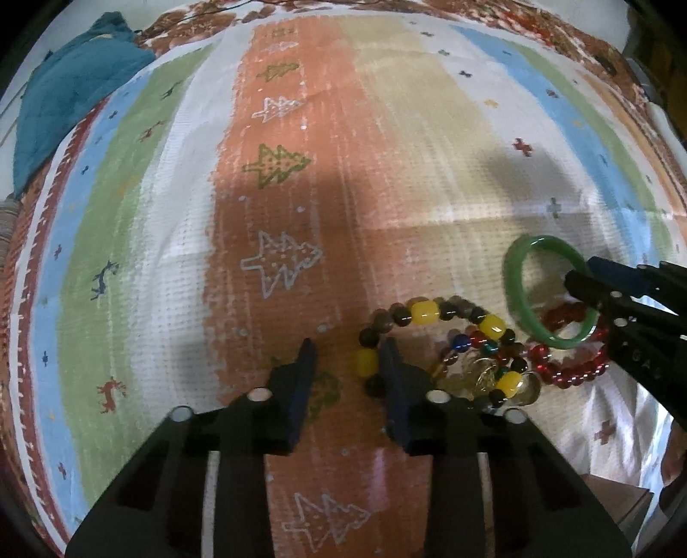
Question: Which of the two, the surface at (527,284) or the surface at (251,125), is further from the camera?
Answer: The surface at (251,125)

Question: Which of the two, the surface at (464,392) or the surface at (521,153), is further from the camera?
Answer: The surface at (521,153)

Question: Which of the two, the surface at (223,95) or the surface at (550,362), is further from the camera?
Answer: The surface at (223,95)

